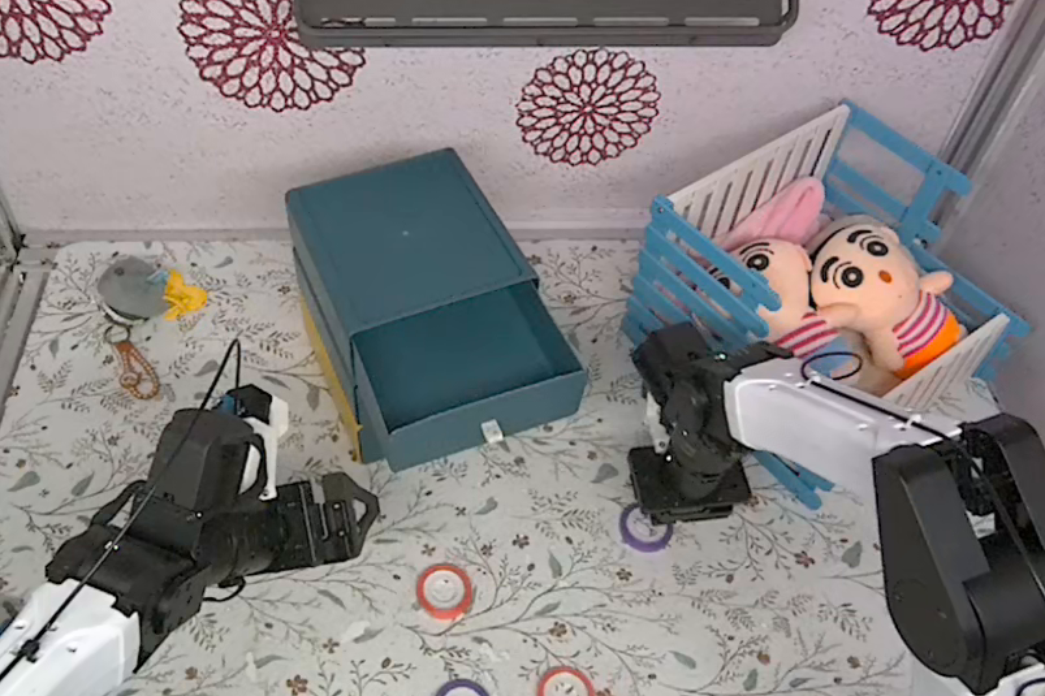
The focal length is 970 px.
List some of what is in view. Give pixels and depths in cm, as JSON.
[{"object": "teal drawer cabinet", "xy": [431, 321], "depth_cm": 86.4}]
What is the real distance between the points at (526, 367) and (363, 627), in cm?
29.1
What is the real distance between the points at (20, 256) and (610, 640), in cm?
87.1
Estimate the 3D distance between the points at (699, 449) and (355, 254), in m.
0.357
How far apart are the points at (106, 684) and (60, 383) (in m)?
0.603
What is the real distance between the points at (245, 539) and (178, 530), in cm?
7.4
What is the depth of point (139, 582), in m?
0.585
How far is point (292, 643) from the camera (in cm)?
90.5
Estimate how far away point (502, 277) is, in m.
0.902
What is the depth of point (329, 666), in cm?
89.0
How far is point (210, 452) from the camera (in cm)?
63.9
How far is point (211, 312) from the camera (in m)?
1.168
